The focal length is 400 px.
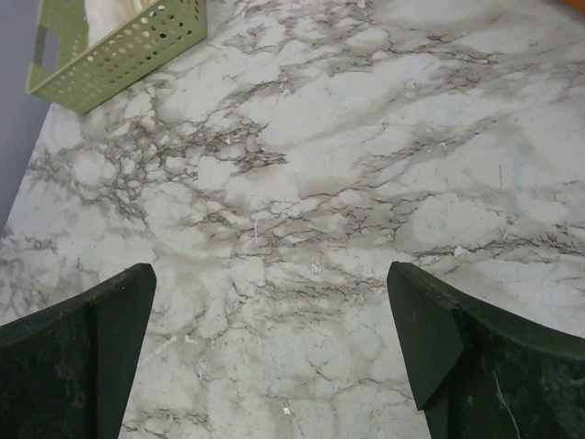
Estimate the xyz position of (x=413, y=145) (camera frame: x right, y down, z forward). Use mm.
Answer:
(105, -64, 344)

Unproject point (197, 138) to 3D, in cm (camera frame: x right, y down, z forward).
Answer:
(-11.7, -10.0, 48.7)

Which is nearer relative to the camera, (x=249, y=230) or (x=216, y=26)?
(x=249, y=230)

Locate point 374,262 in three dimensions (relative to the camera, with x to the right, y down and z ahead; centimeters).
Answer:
(6.8, 3.6, 33.3)

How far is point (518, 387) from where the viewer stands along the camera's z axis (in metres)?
0.07

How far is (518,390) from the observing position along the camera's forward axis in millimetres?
68

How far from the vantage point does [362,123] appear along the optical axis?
37.6cm

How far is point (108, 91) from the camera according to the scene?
60.0cm

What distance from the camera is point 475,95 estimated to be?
1.080ft

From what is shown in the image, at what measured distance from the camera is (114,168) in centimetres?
55.8

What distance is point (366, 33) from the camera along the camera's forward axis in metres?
0.40

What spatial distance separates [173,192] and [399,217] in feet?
0.92

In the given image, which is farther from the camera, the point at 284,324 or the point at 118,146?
the point at 118,146

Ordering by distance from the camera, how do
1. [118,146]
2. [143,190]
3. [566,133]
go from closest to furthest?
[566,133] < [143,190] < [118,146]

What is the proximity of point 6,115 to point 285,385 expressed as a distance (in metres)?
0.70

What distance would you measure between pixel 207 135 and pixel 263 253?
0.585ft

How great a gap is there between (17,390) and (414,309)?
10.2 centimetres

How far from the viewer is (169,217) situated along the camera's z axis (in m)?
0.47

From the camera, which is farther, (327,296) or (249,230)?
(249,230)

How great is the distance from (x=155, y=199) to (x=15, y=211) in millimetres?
356

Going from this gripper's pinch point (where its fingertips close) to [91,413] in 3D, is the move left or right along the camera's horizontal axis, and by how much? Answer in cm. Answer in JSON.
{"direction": "left", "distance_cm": 4.3}

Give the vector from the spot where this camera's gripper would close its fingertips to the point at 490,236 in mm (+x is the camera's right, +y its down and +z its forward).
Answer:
(155, -7, 145)

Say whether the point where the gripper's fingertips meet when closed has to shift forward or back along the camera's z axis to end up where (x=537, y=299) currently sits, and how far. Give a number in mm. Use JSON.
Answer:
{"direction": "forward", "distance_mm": 119}

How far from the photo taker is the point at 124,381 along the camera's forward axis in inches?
4.72

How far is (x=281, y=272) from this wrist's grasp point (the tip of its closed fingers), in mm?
228

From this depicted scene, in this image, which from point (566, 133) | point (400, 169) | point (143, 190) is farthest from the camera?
point (143, 190)

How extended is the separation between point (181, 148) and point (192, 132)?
0.082ft
